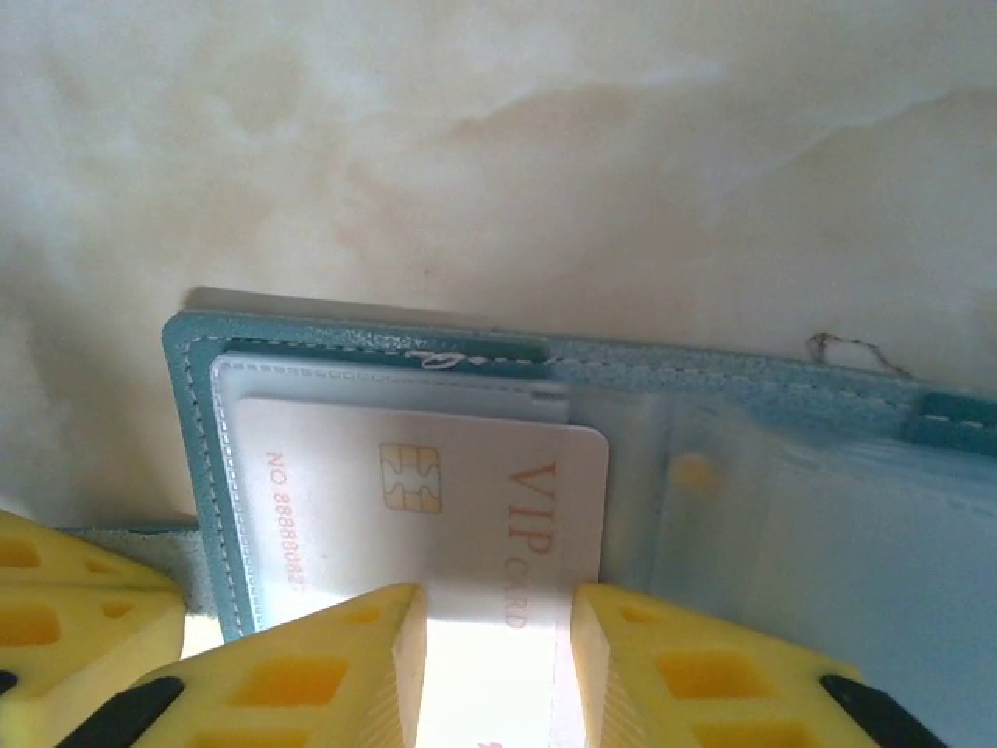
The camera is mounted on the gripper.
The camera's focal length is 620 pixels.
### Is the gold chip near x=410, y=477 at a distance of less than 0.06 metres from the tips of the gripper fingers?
yes

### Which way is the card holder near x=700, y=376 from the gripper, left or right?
From what I can see, right.

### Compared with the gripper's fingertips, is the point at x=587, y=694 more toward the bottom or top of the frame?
The point at x=587, y=694 is nearer the bottom of the frame than the gripper's fingertips.

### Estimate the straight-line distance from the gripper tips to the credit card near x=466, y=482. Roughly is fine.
Approximately 1 inch.

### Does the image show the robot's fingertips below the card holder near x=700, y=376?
Yes.

